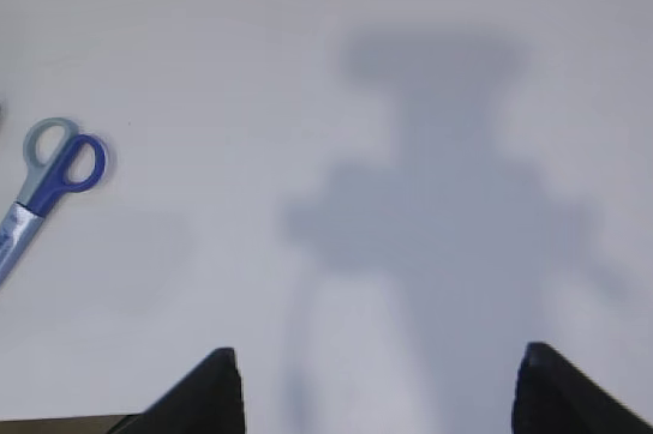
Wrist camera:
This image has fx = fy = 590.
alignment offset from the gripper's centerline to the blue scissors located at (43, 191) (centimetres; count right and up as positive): (-19, -4)
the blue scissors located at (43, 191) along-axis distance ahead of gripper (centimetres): 23
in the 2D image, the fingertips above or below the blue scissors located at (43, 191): below
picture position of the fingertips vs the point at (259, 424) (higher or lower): higher
